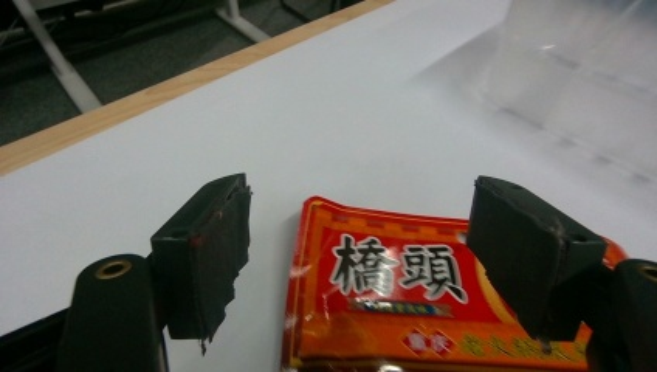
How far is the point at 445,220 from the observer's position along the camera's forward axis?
19.5cm

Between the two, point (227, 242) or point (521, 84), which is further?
point (521, 84)

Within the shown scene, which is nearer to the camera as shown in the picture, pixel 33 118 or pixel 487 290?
pixel 487 290

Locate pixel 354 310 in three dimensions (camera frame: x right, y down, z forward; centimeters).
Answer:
(1.2, 5.8, 15.6)

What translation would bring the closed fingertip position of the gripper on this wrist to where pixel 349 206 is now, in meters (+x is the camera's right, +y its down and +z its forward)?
(0.002, 0.004, 0.080)

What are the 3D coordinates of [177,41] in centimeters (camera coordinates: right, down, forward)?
(-70.6, -67.9, 156.2)

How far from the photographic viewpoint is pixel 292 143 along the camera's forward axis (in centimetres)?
24.0

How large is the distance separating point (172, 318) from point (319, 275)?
10.1 centimetres

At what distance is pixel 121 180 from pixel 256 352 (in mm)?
140

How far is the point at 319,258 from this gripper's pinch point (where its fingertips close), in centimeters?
6.6

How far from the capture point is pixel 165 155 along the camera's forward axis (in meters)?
0.227

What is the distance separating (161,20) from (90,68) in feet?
1.535

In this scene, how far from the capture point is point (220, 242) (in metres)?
0.079

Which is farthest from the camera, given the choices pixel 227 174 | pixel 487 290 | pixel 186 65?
pixel 186 65

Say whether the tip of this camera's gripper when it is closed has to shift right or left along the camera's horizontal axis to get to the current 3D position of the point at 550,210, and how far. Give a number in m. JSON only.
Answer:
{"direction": "right", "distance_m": 0.043}

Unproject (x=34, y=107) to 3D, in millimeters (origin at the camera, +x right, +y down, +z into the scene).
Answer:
(-1074, -288, 1220)

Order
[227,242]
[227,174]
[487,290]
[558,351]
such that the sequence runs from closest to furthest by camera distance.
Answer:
[227,242] → [558,351] → [487,290] → [227,174]

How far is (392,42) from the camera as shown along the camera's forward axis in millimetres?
338

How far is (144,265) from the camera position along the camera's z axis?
6.6cm

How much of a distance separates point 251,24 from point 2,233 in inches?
68.37

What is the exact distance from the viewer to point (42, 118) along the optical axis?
118.8 cm

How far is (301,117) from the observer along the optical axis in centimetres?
25.9

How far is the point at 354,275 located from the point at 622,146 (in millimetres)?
209

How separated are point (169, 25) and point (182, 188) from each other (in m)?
1.780

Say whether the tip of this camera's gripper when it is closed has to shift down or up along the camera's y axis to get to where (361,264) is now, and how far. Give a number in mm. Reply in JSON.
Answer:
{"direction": "down", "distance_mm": 33}

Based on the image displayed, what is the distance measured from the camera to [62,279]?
170mm

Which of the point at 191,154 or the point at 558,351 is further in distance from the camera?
the point at 191,154
